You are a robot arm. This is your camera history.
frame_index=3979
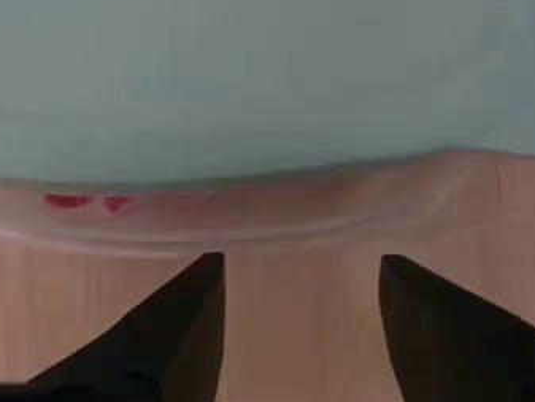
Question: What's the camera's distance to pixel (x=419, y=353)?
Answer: It's about 3.4 inches away.

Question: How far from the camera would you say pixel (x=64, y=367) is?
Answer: Estimated at 2.4 inches.

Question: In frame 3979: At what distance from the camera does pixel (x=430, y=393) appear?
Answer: The camera is 3.3 inches from pixel (x=430, y=393).

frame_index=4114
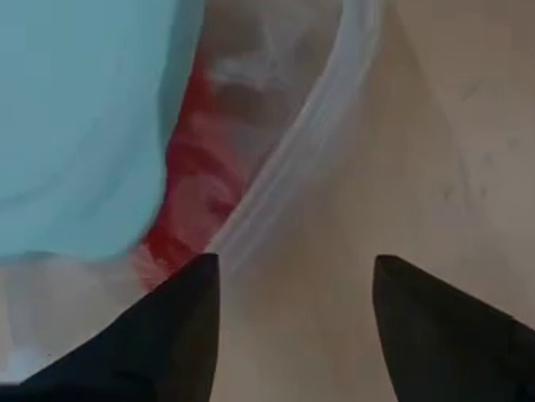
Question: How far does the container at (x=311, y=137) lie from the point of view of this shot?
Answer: 7.0 inches.

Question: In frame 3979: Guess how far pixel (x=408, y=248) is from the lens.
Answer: Estimated at 6.5 inches.

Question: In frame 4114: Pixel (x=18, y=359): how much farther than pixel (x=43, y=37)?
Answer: Depth difference is 3.6 inches.

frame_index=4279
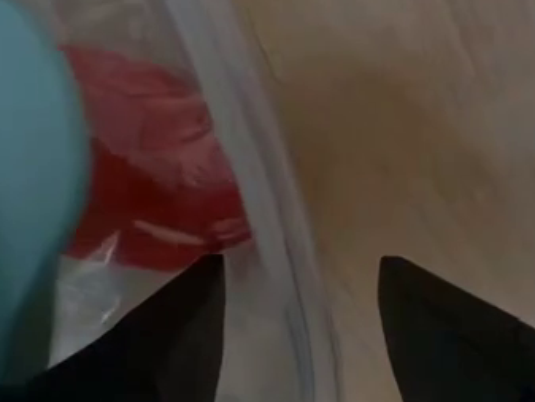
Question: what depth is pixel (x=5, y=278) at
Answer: 5.2 inches or so.

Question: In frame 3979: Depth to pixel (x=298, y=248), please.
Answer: Roughly 6.6 inches from the viewpoint.

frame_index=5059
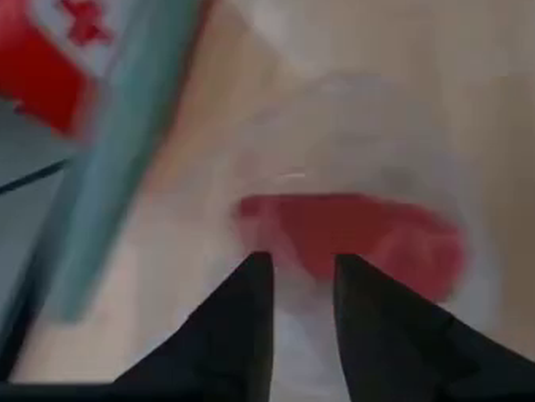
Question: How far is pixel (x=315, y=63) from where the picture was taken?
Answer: Depth: 15.4 inches.

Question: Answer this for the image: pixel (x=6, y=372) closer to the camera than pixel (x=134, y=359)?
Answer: Nope

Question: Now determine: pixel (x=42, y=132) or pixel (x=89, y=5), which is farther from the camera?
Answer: Pixel (x=42, y=132) lies farther out.

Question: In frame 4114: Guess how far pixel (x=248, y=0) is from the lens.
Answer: Depth: 7.9 inches.

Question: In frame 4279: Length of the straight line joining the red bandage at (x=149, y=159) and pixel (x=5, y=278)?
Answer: About 1.9 inches.

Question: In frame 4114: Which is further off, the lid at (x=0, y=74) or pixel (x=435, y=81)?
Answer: Pixel (x=435, y=81), by depth.

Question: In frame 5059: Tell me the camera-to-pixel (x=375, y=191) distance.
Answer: It's roughly 11.5 inches from the lens.

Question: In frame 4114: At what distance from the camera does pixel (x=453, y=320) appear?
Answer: About 3.0 inches from the camera.

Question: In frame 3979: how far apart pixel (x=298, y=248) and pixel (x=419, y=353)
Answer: Around 3.3 inches.

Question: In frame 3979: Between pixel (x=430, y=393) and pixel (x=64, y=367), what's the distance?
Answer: ~2.2 inches

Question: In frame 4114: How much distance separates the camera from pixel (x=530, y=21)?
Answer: About 6.3 inches from the camera.

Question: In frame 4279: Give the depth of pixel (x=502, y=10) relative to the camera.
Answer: Its depth is about 4.5 inches.

